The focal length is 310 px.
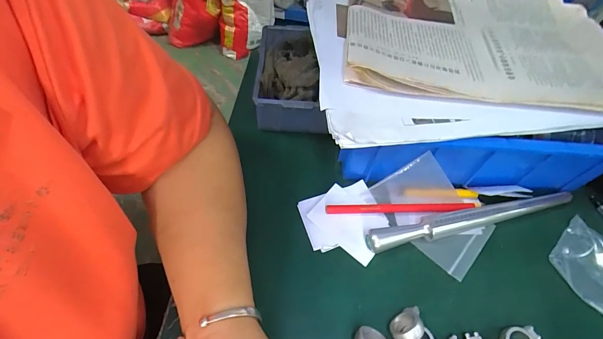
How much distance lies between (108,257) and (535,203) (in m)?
0.386

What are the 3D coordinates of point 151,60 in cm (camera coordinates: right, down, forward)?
(-10.0, -7.3, 20.6)

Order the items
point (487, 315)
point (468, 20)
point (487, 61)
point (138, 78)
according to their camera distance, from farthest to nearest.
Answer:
point (468, 20)
point (487, 61)
point (487, 315)
point (138, 78)

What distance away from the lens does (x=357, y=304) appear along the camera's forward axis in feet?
0.891

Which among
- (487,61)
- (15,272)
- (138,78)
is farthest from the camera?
(487,61)

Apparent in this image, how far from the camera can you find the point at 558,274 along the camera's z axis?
29.5cm

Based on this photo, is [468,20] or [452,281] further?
[468,20]

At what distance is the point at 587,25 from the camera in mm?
349

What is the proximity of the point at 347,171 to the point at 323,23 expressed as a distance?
0.169 metres

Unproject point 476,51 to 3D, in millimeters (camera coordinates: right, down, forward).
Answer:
(177, -120, 314)

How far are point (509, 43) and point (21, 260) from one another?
429mm

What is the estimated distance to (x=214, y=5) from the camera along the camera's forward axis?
1873 mm

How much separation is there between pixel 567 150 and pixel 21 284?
404 mm

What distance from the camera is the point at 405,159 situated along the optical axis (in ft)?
1.007

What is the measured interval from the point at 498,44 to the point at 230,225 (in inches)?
12.76

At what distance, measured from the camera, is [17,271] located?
13.8cm

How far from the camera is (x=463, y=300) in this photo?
0.908 feet

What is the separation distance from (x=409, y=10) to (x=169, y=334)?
40.5 centimetres

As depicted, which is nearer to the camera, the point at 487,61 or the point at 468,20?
the point at 487,61

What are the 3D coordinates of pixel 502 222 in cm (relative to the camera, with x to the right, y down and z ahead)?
(20.9, 5.5, 32.2)

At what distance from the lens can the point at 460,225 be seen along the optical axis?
1.000 ft

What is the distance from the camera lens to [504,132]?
268 millimetres

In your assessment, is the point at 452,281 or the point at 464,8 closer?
the point at 452,281
